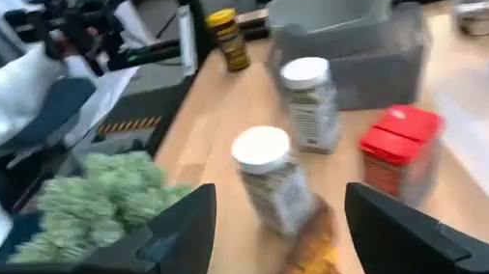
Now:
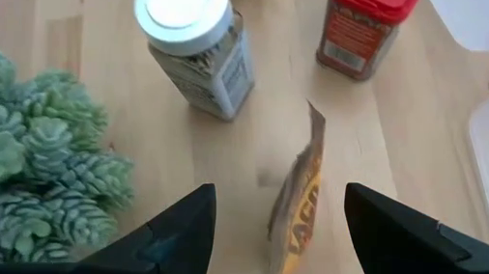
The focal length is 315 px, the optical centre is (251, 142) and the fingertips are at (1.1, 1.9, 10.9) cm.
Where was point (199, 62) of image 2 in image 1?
[265, 181]
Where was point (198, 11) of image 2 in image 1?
[268, 149]
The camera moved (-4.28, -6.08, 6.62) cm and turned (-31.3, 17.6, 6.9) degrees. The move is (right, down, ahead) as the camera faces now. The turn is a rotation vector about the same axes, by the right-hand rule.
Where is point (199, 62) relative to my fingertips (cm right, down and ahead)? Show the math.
In image 1: (265, 181)
Lens distortion: small
With the camera's turn undone = (265, 181) rotated by (31.3, -17.6, -6.9) degrees = (154, 1)
Shift in y = 1 - 62 = -61 px
Pixels from centre = 1 - 142 = -141 px
Depth = (focal length × move down - pixels from centre × move ahead) / shift = (315 × (-6.08) - (-141) × 6.62) / (-61) = (-1915.2 - (-933.42)) / (-61) = -981.78 / (-61) = 16.1 cm
Right of the camera = (x - centre x) × depth / focal length = (199 - 251) × 16.1 / 315 = -2.7 cm
Down from the camera = (y - centre y) × depth / focal length = (62 - 142) × 16.1 / 315 = -4.1 cm
From the fingertips = (right, down, depth) - fingertips = (-2.7, -4.1, 16.1) - (1.1, 1.9, 10.9) = (-3.8, -6.0, 5.2) cm
Between the fingers? no
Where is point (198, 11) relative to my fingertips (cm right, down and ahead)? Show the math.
In image 1: (268, 149)
Lens distortion: small
With the camera's turn undone = (268, 149) rotated by (31.3, -17.6, -6.9) degrees = (150, -40)
Shift in y = -40 - 11 = -51 px
Pixels from centre = -40 - 142 = -182 px
Depth = (focal length × move down - pixels from centre × move ahead) / shift = (315 × (-6.08) - (-182) × 6.62) / (-51) = (-1915.2 - (-1204.84)) / (-51) = -710.36 / (-51) = 13.9 cm
Right of the camera = (x - centre x) × depth / focal length = (198 - 251) × 13.9 / 315 = -2.3 cm
Down from the camera = (y - centre y) × depth / focal length = (11 - 142) × 13.9 / 315 = -5.8 cm
From the fingertips = (right, down, depth) - fingertips = (-2.3, -5.8, 13.9) - (1.1, 1.9, 10.9) = (-3.4, -7.7, 3.0) cm
Between the fingers? no
